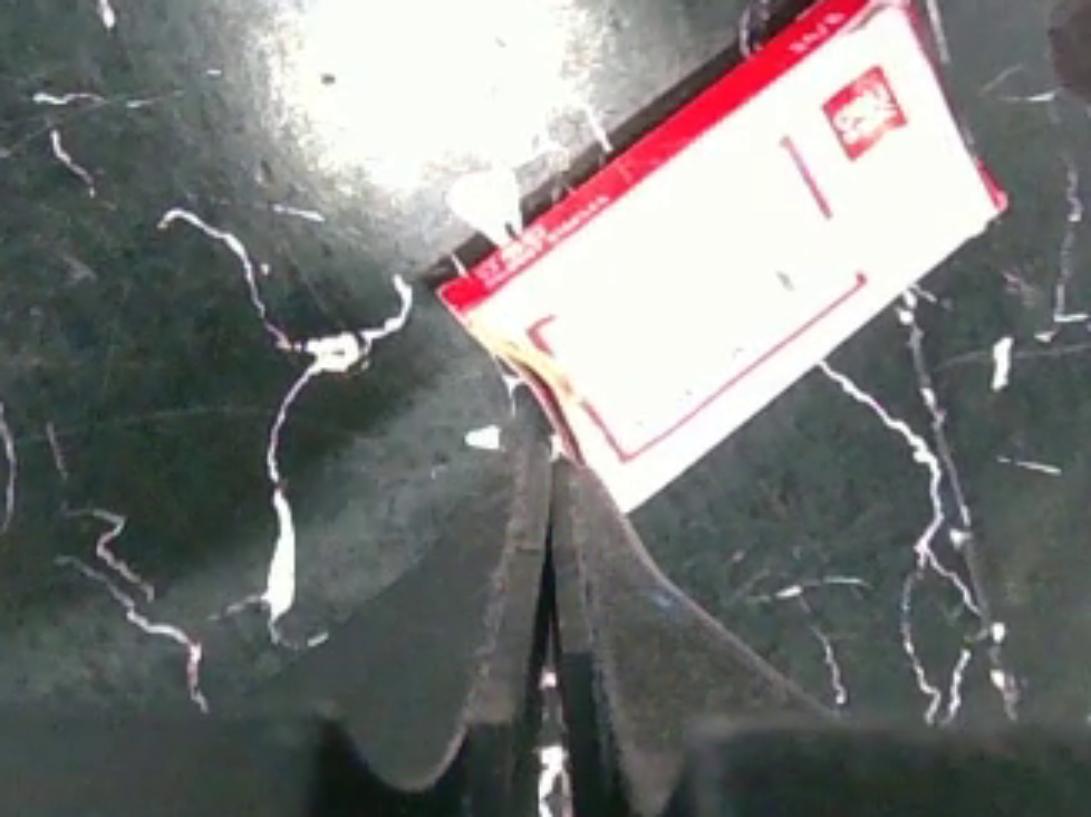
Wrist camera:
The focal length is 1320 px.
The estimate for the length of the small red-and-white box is 6.6 centimetres.
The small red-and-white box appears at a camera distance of 17.2 centimetres.
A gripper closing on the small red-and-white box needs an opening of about 4.0 centimetres.
